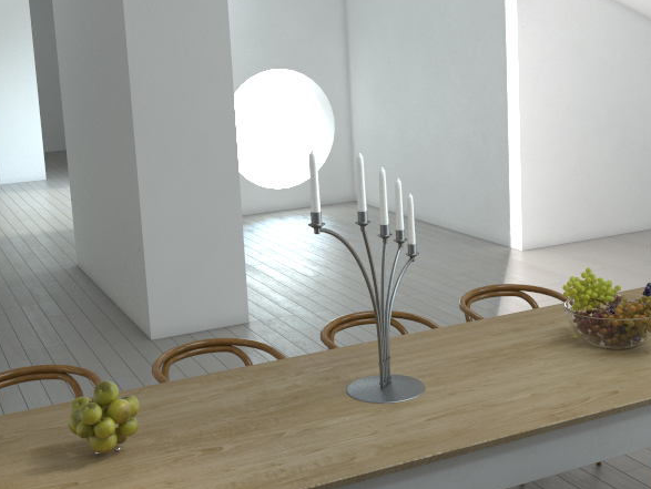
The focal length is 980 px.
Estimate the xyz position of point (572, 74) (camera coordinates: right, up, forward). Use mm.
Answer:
(2190, 1502, 8599)

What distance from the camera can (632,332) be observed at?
343cm

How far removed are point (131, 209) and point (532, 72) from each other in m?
3.75

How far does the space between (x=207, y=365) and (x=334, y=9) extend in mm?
6134

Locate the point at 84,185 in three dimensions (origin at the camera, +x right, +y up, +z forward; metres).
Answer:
(-2.01, 0.49, 8.25)

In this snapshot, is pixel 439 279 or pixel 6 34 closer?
pixel 439 279

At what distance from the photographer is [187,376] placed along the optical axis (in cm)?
596

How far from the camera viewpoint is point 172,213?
6617 millimetres

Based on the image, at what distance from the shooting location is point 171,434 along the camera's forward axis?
3.06 metres

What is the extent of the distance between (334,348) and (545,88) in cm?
538

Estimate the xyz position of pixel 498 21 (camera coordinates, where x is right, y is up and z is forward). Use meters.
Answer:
(1.52, 1.96, 8.51)

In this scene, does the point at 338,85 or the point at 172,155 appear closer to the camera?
the point at 172,155

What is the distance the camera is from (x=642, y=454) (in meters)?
4.57

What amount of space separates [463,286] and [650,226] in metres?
2.65

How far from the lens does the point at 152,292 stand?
666 cm

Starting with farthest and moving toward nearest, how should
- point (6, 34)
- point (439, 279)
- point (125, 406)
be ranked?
point (6, 34)
point (439, 279)
point (125, 406)

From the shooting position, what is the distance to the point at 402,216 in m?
3.38

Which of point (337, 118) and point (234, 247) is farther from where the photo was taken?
point (337, 118)

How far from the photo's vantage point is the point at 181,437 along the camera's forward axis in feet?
9.96

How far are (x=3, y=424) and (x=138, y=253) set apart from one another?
3.58 metres

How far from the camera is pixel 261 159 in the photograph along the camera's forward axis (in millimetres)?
16061

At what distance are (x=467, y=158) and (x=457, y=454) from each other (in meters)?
6.67

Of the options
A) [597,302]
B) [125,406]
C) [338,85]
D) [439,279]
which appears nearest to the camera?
[125,406]
